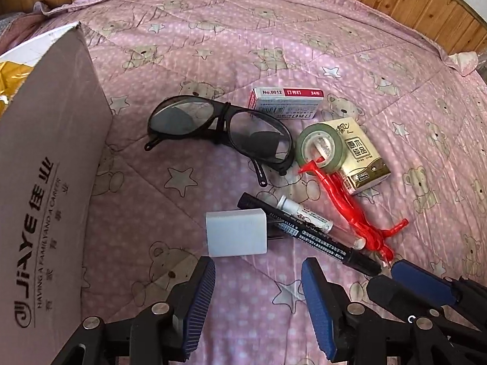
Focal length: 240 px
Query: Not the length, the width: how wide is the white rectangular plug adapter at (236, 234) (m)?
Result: Somewhere near 0.04 m.
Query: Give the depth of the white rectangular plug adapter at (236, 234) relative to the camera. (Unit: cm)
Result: Depth: 17 cm.
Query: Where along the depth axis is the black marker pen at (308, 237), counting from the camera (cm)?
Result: Maybe 19 cm.
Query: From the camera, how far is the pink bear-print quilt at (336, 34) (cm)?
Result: Roughly 36 cm.
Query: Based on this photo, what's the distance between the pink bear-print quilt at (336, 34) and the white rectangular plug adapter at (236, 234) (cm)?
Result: Best guess: 42 cm.
